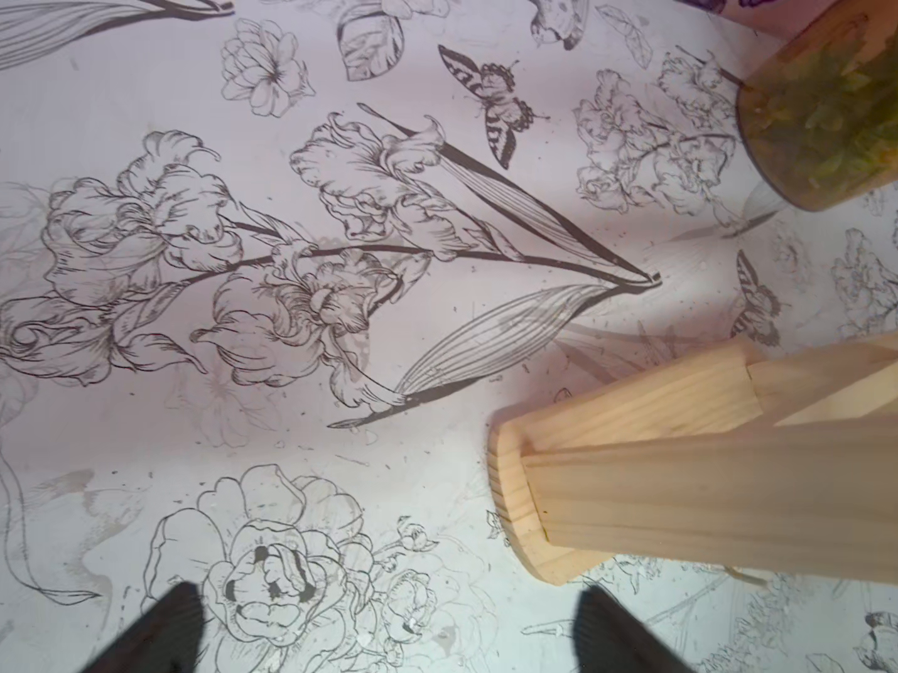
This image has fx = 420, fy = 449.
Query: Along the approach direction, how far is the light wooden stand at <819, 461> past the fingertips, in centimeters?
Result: 3.6 cm
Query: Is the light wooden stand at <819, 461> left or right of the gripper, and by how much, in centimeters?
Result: 12.5 cm to the right
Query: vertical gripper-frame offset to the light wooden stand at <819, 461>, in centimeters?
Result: 1.0 cm up
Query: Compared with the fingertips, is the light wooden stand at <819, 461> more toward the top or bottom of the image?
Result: top
